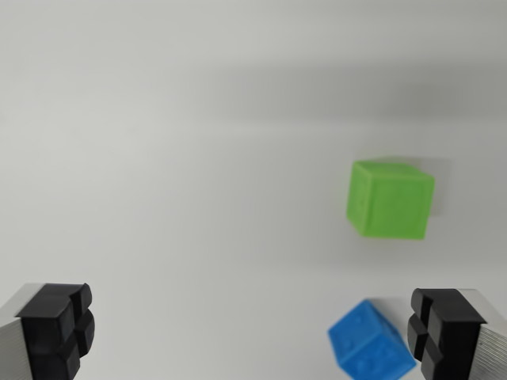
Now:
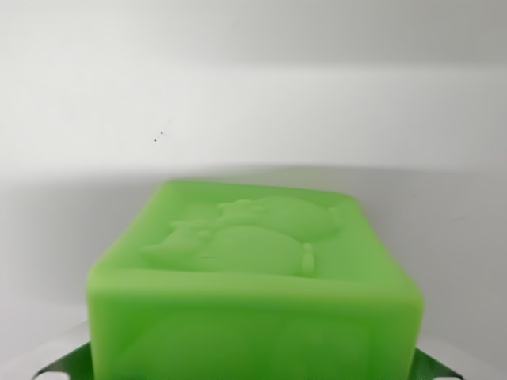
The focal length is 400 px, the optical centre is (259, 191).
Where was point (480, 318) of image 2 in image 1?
[450, 204]
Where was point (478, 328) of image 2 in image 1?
[449, 207]
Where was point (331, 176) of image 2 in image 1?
[404, 159]
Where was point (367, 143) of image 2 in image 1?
[414, 149]
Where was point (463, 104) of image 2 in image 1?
[441, 138]
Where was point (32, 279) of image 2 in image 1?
[309, 194]
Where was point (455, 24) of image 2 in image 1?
[438, 117]
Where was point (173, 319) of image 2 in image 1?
[385, 184]
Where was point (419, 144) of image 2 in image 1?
[429, 149]
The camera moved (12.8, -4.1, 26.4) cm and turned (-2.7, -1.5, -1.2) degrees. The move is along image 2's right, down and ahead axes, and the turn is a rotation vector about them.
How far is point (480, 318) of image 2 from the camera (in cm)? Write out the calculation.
Same point in image 1: (450, 204)
Lens distortion: small
With the camera's turn undone = (450, 204) rotated by (2.7, 1.5, 1.2) degrees = (463, 189)
Shift in y = 189 - 318 = -129 px
Pixels from centre = 189 - 191 = -2 px
Depth = (focal length * move down - pixels from centre * move ahead) / shift = (400 * (-4.1) - (-2) * 26.4) / (-129) = (-1640 - (-52.8)) / (-129) = -1587.2 / (-129) = 12.3 cm
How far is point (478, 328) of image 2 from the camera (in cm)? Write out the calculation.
Same point in image 1: (449, 207)
Lens distortion: small
With the camera's turn undone = (449, 207) rotated by (2.7, 1.5, 1.2) degrees = (462, 192)
Shift in y = 192 - 328 = -136 px
Pixels from centre = 192 - 191 = 1 px
Depth = (focal length * move down - pixels from centre * move ahead) / shift = (400 * (-4.1) - 1 * 26.4) / (-136) = (-1640 - 26.4) / (-136) = -1666.4 / (-136) = 12.3 cm
